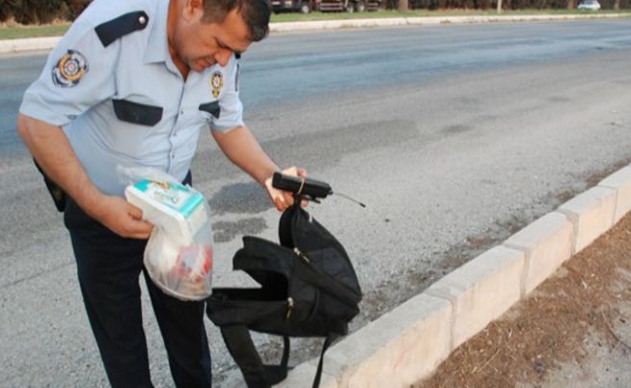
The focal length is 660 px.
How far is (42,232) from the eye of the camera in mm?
4451

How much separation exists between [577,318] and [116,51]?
9.15ft

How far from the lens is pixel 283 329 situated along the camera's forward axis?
1920 mm

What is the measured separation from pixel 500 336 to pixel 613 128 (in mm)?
5822

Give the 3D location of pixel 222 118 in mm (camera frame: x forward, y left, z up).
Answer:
(2283, 323, 263)

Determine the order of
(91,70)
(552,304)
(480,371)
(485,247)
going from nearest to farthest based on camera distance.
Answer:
1. (91,70)
2. (480,371)
3. (552,304)
4. (485,247)

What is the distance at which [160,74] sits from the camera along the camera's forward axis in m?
1.87

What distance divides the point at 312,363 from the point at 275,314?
66 centimetres

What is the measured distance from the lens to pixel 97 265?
2.06 m

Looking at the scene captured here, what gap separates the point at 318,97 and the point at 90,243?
7.83 m

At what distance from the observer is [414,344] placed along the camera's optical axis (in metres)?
2.72

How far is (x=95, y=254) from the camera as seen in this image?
204 centimetres

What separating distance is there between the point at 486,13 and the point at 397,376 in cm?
3896

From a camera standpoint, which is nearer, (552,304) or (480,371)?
(480,371)

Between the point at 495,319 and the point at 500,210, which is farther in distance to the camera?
the point at 500,210

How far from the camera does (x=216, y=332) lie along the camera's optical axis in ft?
10.7

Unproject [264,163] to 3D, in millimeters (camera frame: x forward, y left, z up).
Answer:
(2380, 184, 110)

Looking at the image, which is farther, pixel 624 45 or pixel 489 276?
pixel 624 45

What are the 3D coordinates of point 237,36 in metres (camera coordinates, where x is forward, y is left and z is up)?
(1.81, 0.21, 0.43)

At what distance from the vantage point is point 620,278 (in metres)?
4.02

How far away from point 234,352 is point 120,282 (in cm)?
48

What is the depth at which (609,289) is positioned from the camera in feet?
12.7

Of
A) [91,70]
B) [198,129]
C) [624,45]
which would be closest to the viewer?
[91,70]
